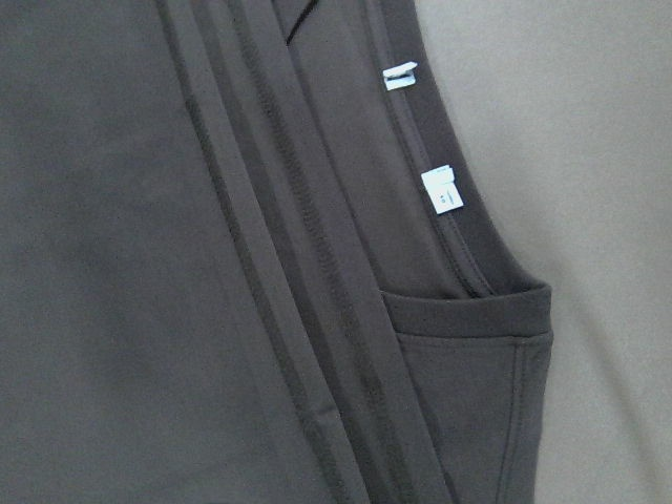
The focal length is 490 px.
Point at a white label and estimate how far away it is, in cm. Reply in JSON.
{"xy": [439, 179], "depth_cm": 20.9}
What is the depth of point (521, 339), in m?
0.20
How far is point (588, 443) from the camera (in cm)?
19.8
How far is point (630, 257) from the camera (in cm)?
19.8
